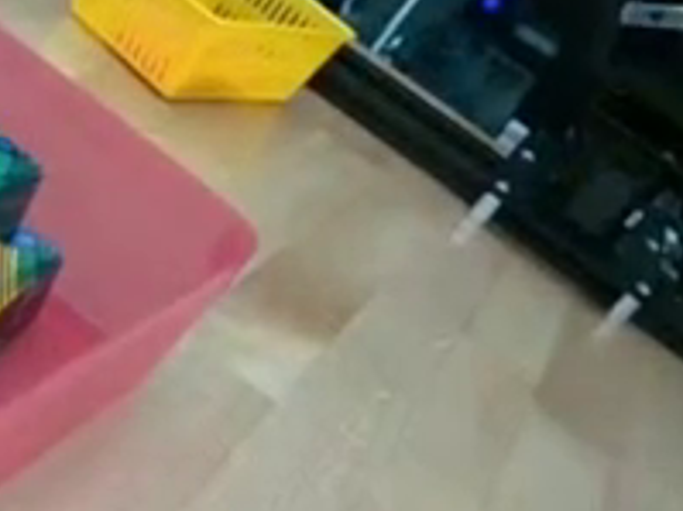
Question: Point (461, 241) is further than point (372, 306) by how much? Roughly is fine.
Answer: 15cm.

Question: Can you see whether point (183, 234) or point (564, 262) is farther from the camera?
Answer: Point (564, 262).

Question: How do point (550, 502) and point (372, 173) compare, which is closer to the camera?
Answer: Point (550, 502).

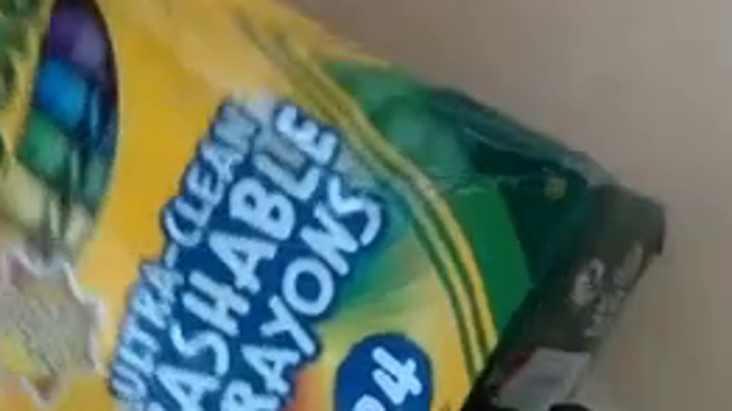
Question: Point (613, 110) is further than point (515, 328) by how much? Roughly is fine.
Answer: 4cm.

Question: Can you see whether point (65, 384) or point (616, 1) is farther from the camera?
Answer: Point (616, 1).

Question: How do point (607, 71) and point (236, 306) compare, which is closer to the camera?
Answer: Point (236, 306).

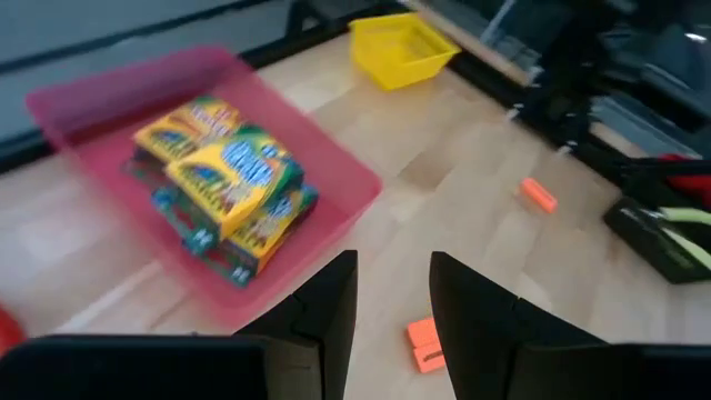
Question: Can you see whether point (11, 241) or point (443, 227) is farther from the camera?
Answer: Point (443, 227).

Question: How do point (276, 96) and point (556, 166) compare, which is closer to the camera?
Answer: Point (276, 96).

